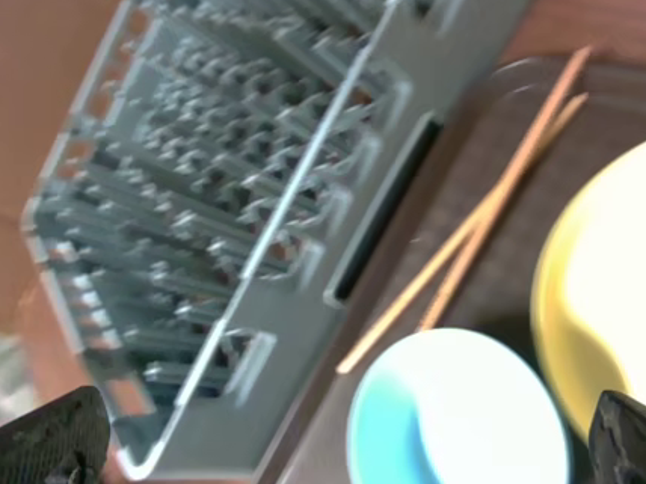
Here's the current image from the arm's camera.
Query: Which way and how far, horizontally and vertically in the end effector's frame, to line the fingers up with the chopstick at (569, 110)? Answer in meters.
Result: Right: 0.134 m, up: 0.028 m.
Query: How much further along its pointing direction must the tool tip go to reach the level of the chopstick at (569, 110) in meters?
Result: 0.230 m.
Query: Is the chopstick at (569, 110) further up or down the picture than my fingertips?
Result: Up.
